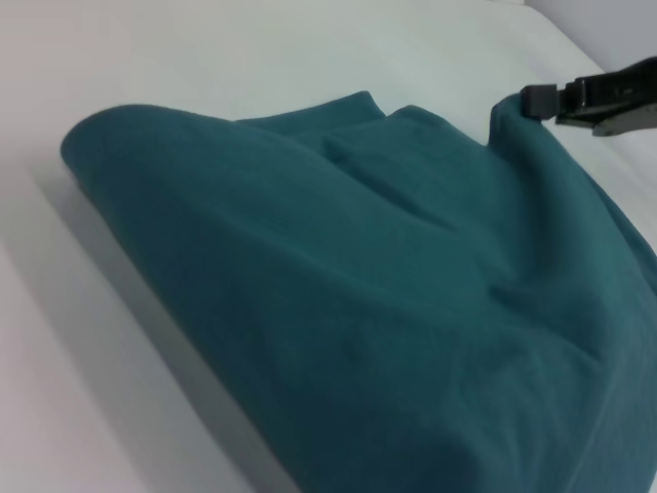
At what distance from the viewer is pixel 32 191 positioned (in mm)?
232

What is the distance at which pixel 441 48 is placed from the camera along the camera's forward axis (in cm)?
54.4

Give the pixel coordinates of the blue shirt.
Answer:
(358, 308)

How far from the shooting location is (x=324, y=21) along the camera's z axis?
1.505 ft

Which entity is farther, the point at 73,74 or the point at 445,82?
the point at 445,82

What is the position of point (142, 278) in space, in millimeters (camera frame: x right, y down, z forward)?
(-66, 10, 232)

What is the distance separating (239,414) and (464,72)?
16.07 inches

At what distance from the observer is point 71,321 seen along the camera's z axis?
207 millimetres

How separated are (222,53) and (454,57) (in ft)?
0.85

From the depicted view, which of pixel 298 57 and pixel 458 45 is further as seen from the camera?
pixel 458 45

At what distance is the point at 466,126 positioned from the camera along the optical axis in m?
0.47

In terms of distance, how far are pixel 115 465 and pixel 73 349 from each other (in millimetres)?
40

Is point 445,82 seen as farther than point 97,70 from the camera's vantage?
Yes

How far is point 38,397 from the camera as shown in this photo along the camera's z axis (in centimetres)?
18.7

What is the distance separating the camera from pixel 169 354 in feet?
0.71

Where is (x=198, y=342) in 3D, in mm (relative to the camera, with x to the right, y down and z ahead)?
(-43, 32, 217)

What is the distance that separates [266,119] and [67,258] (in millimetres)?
146

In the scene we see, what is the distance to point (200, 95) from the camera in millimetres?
324
